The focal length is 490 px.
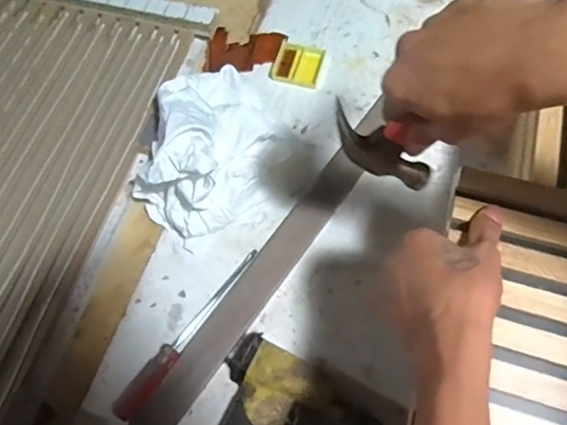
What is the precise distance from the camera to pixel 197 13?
26.71 inches

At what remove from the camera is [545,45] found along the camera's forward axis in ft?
0.76

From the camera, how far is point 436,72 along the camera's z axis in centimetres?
27.2

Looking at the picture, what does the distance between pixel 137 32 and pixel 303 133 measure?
0.941ft

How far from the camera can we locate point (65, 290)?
54.8cm

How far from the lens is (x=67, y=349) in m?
0.53

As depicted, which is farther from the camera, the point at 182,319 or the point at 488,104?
the point at 182,319

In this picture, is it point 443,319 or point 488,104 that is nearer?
point 488,104

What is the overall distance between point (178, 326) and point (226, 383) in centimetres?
8.2

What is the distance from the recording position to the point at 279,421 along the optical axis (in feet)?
1.59

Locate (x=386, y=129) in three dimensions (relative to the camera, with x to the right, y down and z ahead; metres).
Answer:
(0.078, -0.063, 0.368)

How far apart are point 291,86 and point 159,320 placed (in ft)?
1.16

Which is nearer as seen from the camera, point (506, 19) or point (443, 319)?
point (506, 19)

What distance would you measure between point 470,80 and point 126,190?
45.1 cm

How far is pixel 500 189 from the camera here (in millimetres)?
409

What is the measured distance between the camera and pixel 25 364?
1.684 ft

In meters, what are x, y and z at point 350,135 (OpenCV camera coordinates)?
(0.051, -0.059, 0.370)

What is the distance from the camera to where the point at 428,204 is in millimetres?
577

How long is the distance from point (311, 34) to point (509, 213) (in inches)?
16.98

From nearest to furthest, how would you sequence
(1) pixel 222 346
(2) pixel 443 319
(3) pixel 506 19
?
(3) pixel 506 19, (2) pixel 443 319, (1) pixel 222 346

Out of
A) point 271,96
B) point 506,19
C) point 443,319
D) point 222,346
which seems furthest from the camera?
point 271,96

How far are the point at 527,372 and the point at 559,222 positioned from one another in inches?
4.95

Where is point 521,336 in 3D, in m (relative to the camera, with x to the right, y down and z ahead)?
(0.175, 0.091, 0.362)
